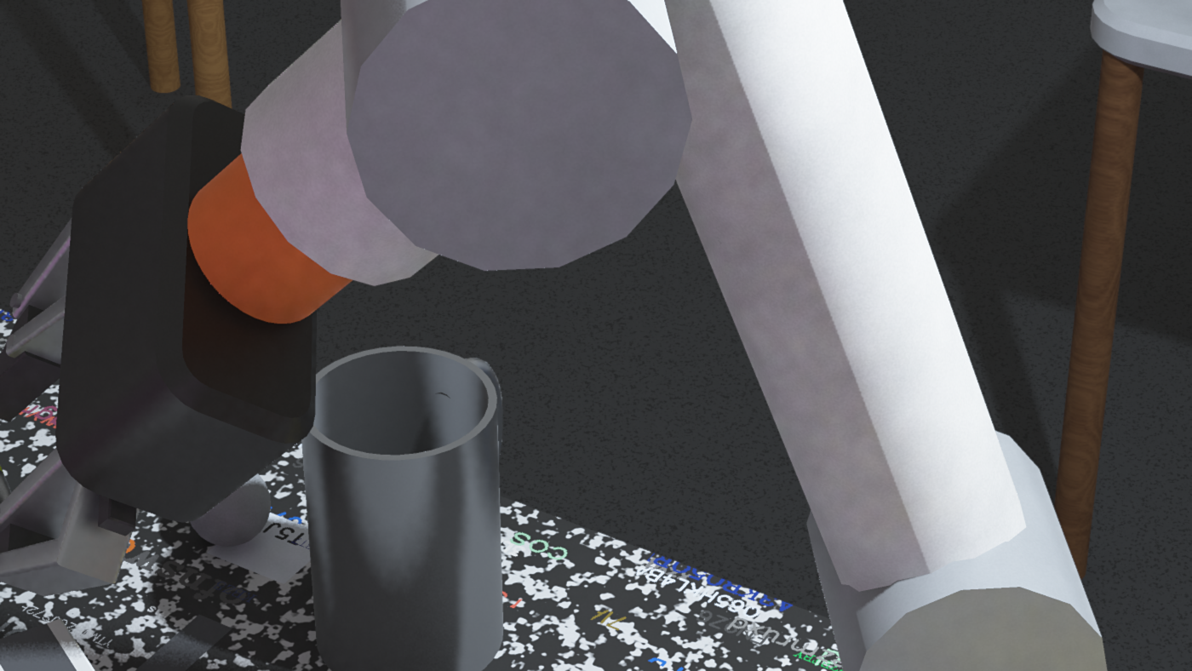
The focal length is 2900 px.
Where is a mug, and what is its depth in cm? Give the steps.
Pixel: (405, 513)
Opposite edges: (306, 508), (499, 508)
Apparent span = 499 - 306 = 193 px
Actual span ≈ 6.8 cm
Distance = focal length * actual span / apparent span = 2900 * 6.8 / 193 = 102.2 cm
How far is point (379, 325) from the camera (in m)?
2.40
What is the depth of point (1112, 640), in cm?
205.8
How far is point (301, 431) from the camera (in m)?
0.76
